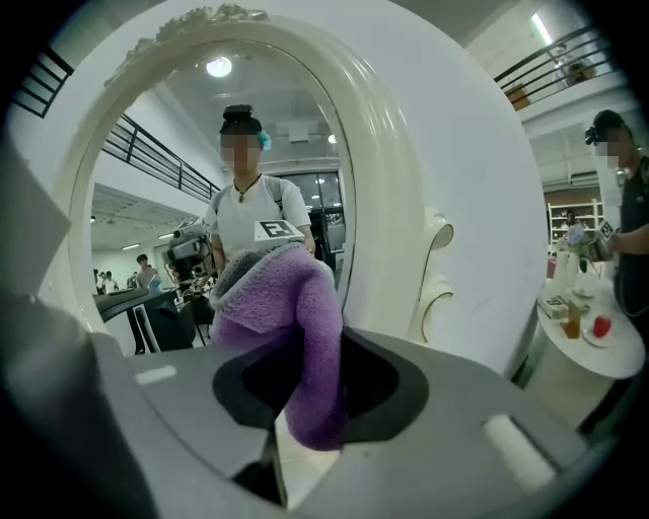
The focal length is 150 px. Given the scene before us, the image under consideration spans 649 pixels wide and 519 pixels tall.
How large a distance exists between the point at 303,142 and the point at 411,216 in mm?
5917

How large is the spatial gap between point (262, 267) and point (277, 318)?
0.121 ft

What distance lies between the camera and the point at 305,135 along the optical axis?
425.3 centimetres

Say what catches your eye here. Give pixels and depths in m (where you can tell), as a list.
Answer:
- cloth [289,324]: 0.099 m
- mirror [183,152]

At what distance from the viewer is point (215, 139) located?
128.96 inches

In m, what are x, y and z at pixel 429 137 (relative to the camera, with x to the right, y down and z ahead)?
(0.105, -0.118, 0.114)

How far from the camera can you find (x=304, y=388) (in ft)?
0.27

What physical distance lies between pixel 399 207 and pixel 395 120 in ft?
0.27

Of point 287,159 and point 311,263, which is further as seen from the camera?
point 287,159

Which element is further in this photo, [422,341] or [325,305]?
[422,341]

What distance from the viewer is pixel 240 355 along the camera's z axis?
0.193ft

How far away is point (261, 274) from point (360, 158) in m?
0.12

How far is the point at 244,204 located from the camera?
1.966 feet

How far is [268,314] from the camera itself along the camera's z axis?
97 mm

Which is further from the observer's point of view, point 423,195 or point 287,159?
point 287,159

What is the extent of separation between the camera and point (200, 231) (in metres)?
0.49

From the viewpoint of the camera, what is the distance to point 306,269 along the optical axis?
0.10 meters

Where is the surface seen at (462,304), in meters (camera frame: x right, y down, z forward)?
(0.156, 0.057, 0.134)
